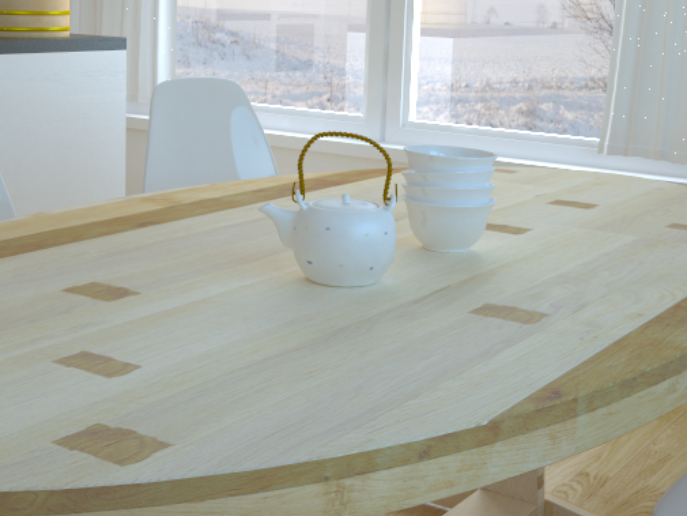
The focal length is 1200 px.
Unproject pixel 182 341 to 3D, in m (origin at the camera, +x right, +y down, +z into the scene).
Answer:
(-0.19, 0.10, 1.40)

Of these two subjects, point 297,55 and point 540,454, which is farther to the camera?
point 297,55

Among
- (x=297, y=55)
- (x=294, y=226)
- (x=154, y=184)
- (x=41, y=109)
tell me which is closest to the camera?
(x=294, y=226)

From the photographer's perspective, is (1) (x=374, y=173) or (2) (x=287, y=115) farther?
(2) (x=287, y=115)

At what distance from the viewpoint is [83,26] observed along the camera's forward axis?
5204mm

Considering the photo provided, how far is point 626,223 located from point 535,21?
2192 millimetres

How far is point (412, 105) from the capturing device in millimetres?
4584

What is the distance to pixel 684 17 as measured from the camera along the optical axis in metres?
3.77

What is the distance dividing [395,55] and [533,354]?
327 centimetres

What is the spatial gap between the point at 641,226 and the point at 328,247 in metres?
0.79

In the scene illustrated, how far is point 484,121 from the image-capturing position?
4.43 meters

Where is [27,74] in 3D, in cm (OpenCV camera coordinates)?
(-93, -54, 351)

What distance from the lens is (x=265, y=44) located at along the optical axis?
491 cm

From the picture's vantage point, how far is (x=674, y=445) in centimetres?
314

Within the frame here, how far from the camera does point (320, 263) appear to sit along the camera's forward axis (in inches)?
65.0

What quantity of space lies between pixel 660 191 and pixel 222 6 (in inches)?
112

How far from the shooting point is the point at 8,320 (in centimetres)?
146

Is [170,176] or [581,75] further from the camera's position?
[581,75]

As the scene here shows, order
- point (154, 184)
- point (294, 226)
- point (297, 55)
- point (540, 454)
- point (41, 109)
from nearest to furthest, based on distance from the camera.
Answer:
point (540, 454), point (294, 226), point (154, 184), point (41, 109), point (297, 55)

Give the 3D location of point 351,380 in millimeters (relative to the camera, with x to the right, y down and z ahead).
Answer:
(9, 129, 1288)

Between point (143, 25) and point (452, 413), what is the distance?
4070mm

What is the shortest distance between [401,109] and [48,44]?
1510 millimetres

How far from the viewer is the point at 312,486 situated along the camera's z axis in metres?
1.08
